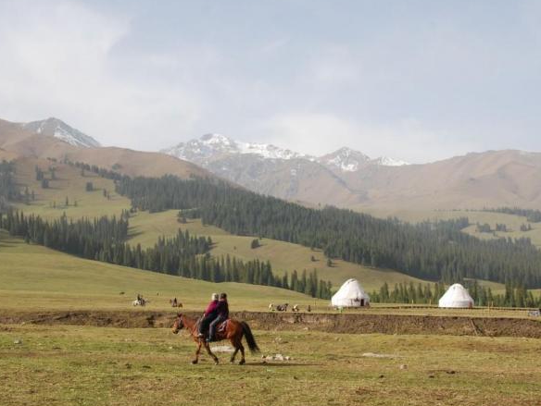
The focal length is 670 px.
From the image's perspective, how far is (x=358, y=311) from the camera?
70539 millimetres

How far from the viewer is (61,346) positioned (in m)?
33.9

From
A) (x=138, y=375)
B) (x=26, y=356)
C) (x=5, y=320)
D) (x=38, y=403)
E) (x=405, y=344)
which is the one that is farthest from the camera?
(x=5, y=320)

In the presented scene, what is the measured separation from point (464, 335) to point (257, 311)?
2077cm

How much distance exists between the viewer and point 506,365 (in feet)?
102

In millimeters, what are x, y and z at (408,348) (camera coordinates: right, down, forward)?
(8205, 8626, 39570)

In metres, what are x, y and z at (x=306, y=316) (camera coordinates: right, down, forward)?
(3.21, 10.26, 59.99)

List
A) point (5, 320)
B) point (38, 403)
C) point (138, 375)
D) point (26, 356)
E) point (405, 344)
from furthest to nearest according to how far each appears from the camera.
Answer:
point (5, 320) → point (405, 344) → point (26, 356) → point (138, 375) → point (38, 403)

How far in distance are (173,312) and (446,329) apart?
23318mm

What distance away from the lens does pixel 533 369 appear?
29602 millimetres

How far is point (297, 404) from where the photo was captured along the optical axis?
63.9 ft

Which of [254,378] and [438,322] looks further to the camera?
[438,322]

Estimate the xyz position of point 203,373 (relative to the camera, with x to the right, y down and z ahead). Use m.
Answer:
(-2.62, 6.65, 25.95)

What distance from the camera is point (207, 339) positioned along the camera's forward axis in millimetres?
30079

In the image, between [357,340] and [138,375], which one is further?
[357,340]

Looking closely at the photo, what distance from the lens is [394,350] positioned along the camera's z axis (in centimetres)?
3862

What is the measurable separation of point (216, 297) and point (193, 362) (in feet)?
10.0

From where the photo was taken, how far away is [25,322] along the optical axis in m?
52.8

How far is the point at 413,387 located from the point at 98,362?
12.9 metres

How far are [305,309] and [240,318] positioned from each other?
1766 cm

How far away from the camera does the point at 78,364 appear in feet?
87.3

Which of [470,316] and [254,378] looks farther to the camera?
[470,316]

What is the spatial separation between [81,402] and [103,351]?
13279 millimetres
